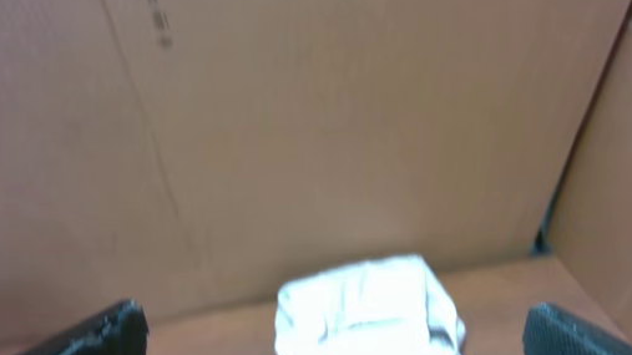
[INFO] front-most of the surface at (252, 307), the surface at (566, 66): surface at (566, 66)
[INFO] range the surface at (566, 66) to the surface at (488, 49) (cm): 14.0
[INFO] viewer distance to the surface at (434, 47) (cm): 52.3
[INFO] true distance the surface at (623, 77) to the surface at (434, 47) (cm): 30.4
